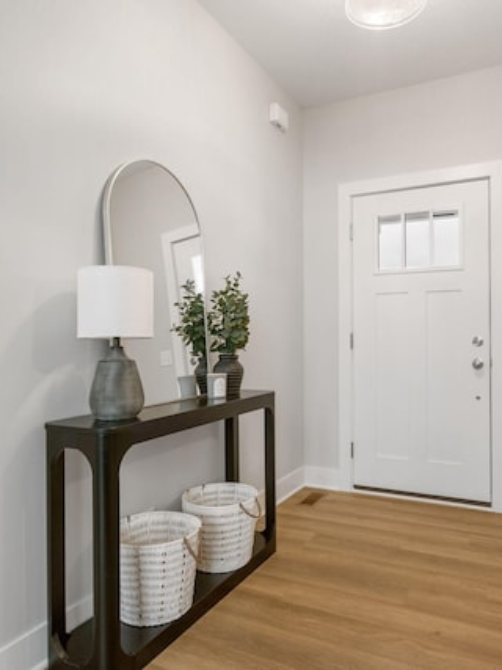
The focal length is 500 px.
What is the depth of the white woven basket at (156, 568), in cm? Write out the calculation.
Endpoints: (160, 510), (160, 626)
True size ≈ 40.1 cm
Apparent size = 626 - 510 = 116 px
Depth = focal length · true size / apparent size = 500 · 40.1 / 116 = 172.8 cm
